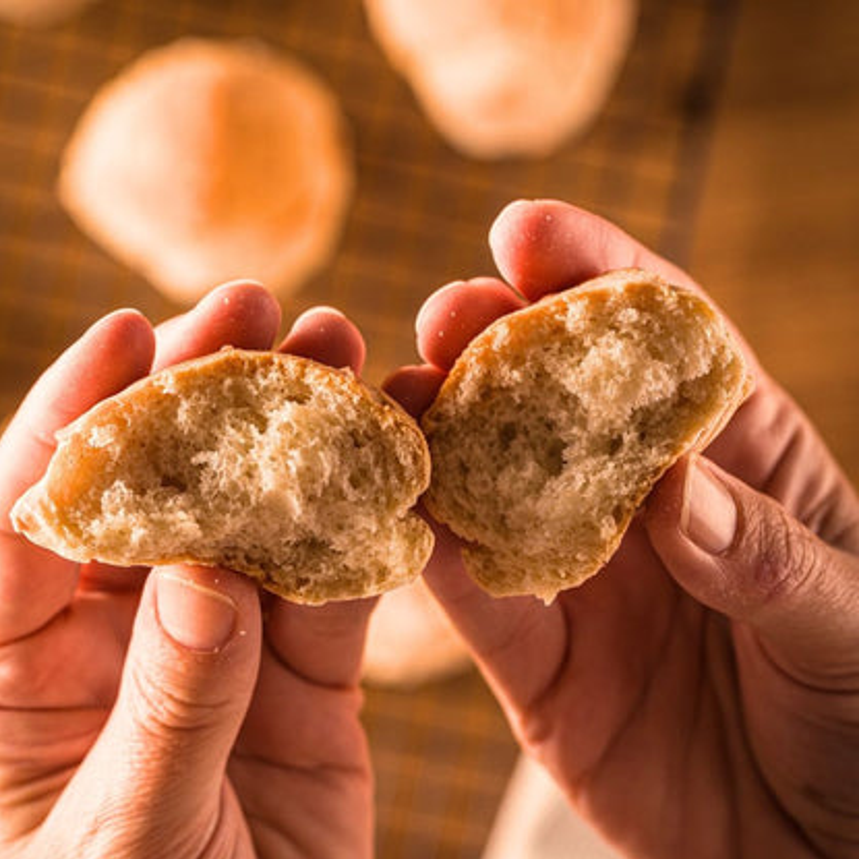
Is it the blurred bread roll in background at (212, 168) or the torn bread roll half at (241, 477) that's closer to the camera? The torn bread roll half
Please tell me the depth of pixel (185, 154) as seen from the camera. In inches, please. 18 in
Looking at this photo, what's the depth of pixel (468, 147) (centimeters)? 50 cm
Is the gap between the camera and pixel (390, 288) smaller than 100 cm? Yes
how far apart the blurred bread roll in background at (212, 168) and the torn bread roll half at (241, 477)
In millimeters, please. 193 mm
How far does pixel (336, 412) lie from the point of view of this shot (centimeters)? 27 cm
